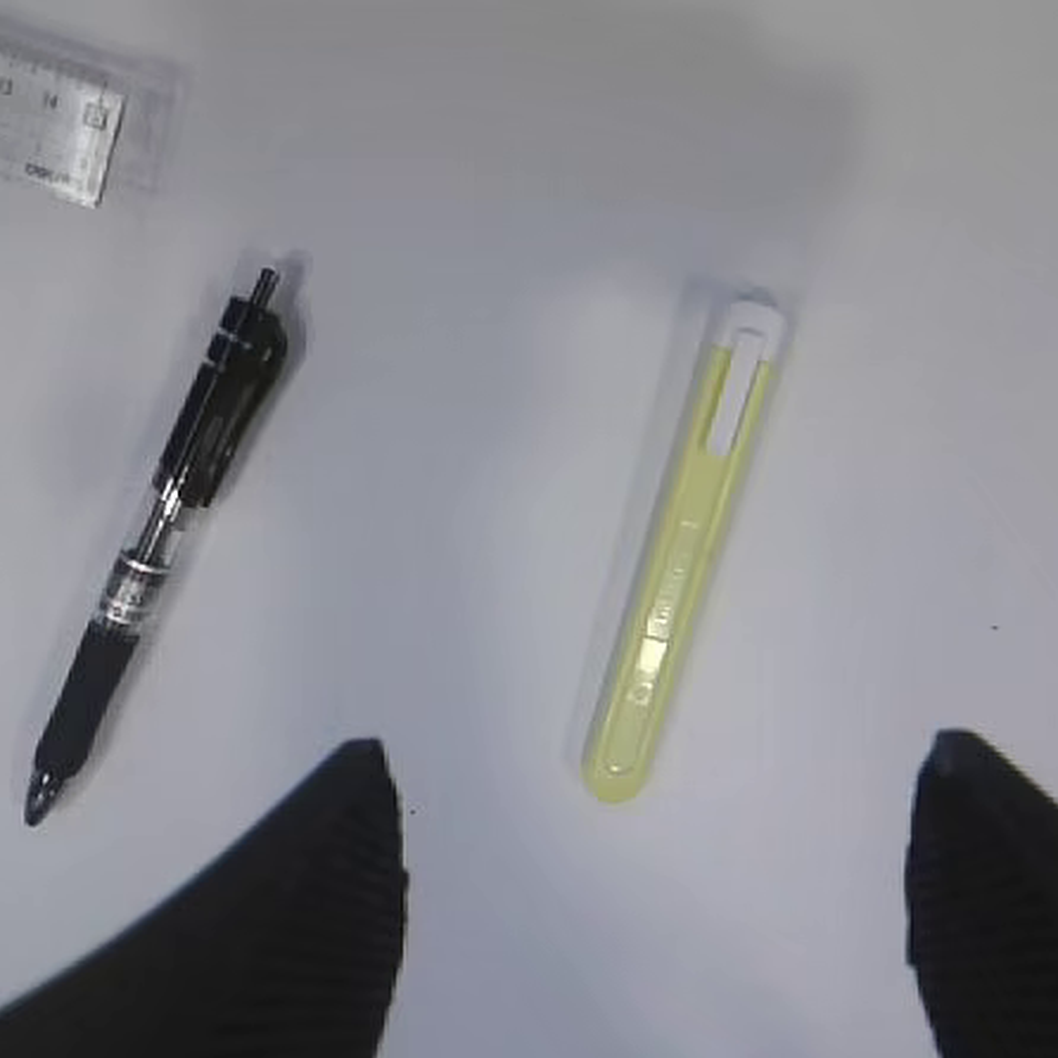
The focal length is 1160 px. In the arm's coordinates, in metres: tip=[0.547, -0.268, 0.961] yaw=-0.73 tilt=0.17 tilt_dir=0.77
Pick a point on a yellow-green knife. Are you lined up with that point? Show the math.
Yellow-green knife: at (684, 546)
Going straight down, the gripper lands at: (626, 456)
Offset right in the picture: about 0.013 m
Offset up in the picture: about -0.021 m
Picture right, in the arm's axes = (cos(yaw), sin(yaw)) = (cos(-0.73), sin(-0.73)) = (0.745, -0.667)
Picture up, in the arm's axes = (-sin(yaw), cos(yaw)) = (0.667, 0.745)
Move = offset right * picture right + offset up * picture up = 0.013 * (0.745, -0.667) + (-0.021) * (0.667, 0.745) = (-0.004, -0.024) m
Goal = tip + move = (0.547, -0.268) + (-0.004, -0.024) = (0.543, -0.292) m
Length of the move = sqrt((-0.004)^2 + (-0.024)^2) = 0.024 m
Lined up (within 0.02 m)? 0.024 >= 0.02, so no
